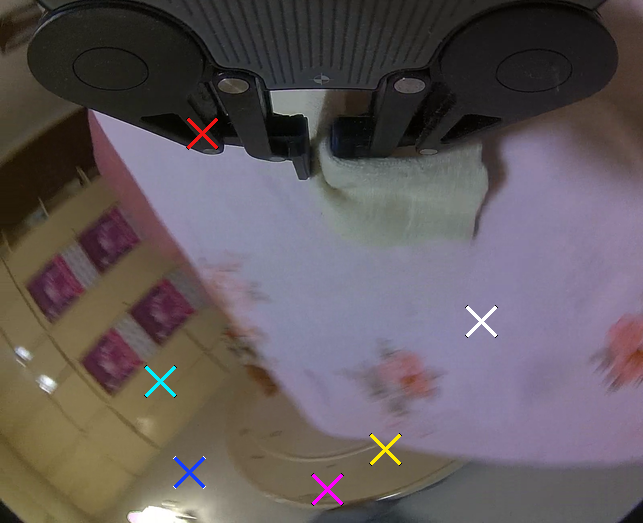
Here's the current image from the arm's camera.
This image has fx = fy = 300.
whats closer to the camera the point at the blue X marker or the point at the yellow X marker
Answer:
point at the yellow X marker
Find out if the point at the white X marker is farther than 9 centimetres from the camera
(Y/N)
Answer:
Y.
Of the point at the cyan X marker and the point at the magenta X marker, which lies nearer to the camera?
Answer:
point at the magenta X marker
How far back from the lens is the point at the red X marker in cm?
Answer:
8.2
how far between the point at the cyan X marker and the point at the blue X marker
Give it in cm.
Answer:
83.9
